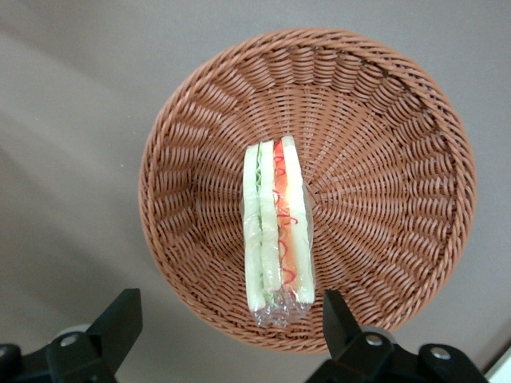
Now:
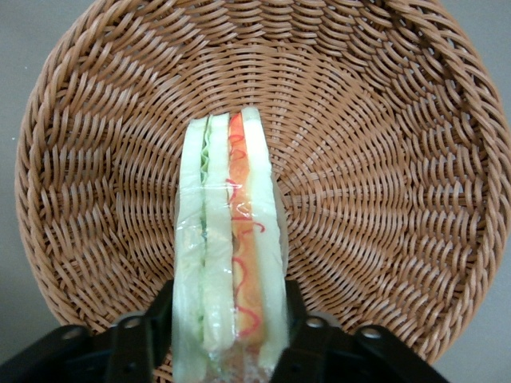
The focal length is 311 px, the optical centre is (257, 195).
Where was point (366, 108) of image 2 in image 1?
[370, 127]
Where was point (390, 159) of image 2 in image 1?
[390, 163]
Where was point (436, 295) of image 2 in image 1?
[427, 258]
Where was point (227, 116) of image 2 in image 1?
[272, 142]
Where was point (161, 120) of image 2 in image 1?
[225, 147]
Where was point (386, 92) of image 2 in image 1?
[384, 115]
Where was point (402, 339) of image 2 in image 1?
[404, 290]
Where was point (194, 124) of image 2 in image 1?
[249, 149]
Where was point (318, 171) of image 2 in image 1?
[338, 176]
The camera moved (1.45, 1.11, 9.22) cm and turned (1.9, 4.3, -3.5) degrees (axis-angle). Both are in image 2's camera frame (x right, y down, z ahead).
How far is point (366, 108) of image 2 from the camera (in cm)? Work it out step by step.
In image 1: (370, 127)
Lens distortion: small
Corrected for the turn = (370, 127) rotated by (-1.9, -4.3, 3.5) degrees = (347, 145)
Disparity in y = 145 - 108 = 37 px
Pixels from centre = 145 - 195 = -50 px
Depth = (focal length * move down - pixels from centre * move ahead) / disparity = (311 * 1.11 - (-50) * 9.22) / 37 = (345.21 - (-461)) / 37 = 806.21 / 37 = 21.8 cm
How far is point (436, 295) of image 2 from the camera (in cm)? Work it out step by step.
In image 1: (427, 258)
Lens distortion: small
Corrected for the turn = (427, 258) rotated by (-1.9, -4.3, 3.5) degrees = (395, 276)
Disparity in x = 395 - 436 = -41 px
Pixels from centre = 395 - 257 = 138 px
Depth = (focal length * move right - pixels from centre * move ahead) / disparity = (311 * 1.45 - 138 * 9.22) / (-41) = (450.95 - 1272.36) / (-41) = -821.41 / (-41) = 20.0 cm
